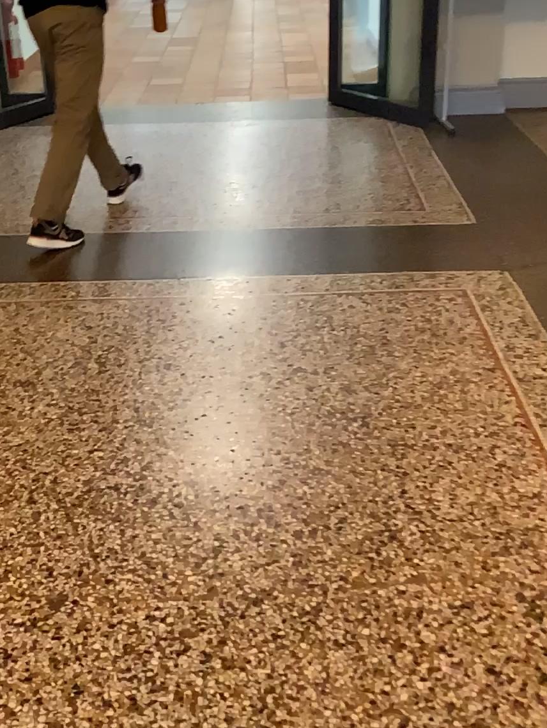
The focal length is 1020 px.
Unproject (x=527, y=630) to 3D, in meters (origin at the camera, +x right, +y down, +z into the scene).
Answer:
(0.51, 0.54, 2.15)

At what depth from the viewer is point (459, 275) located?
3.84 metres

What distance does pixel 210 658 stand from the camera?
2083 mm

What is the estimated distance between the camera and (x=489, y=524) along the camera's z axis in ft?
8.08

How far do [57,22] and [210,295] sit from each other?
129 cm

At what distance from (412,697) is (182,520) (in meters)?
0.75

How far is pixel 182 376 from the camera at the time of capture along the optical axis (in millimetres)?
3160

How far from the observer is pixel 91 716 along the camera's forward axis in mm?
1951

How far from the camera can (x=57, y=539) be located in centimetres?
244

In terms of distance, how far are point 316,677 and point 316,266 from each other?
2.15 m

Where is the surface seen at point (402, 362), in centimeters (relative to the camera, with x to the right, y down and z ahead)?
(40, -1, 322)

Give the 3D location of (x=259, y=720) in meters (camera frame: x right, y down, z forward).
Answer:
(-0.03, 0.65, 1.94)

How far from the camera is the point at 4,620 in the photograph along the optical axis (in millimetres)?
2185

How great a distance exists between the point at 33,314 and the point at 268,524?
1.50m

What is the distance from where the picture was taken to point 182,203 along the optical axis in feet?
15.1

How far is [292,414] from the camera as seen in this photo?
294cm
